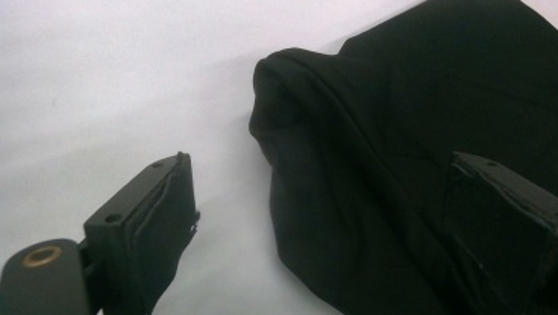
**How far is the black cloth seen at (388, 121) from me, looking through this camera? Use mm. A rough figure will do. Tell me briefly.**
Somewhere near 158 millimetres.

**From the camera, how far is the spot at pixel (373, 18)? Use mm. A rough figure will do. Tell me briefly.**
Its depth is about 182 millimetres.

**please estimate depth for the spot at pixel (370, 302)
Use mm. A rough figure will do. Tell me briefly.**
The camera is 112 millimetres from the spot at pixel (370, 302).

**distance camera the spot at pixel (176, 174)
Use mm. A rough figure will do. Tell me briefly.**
About 88 millimetres from the camera.

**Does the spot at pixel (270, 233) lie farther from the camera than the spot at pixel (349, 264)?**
yes

